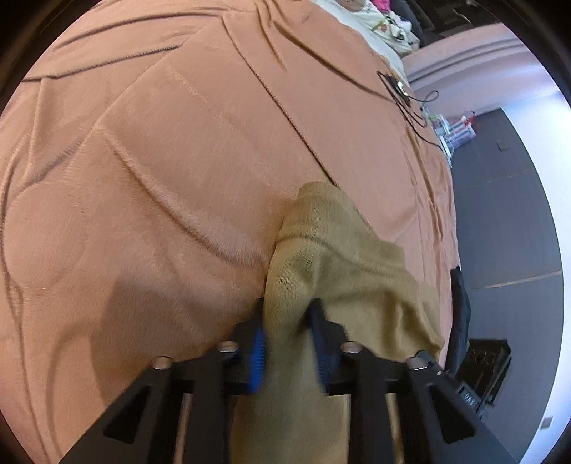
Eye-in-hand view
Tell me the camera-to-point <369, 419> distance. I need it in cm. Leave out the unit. 4.2
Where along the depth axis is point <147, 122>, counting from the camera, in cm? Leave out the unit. 8.7
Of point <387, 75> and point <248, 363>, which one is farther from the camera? point <387, 75>
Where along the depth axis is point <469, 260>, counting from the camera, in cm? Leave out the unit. 107.7
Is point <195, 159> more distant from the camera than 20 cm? no
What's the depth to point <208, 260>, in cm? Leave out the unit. 9.9
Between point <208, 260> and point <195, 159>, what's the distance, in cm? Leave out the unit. 5.3
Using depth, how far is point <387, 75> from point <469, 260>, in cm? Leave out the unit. 129.5
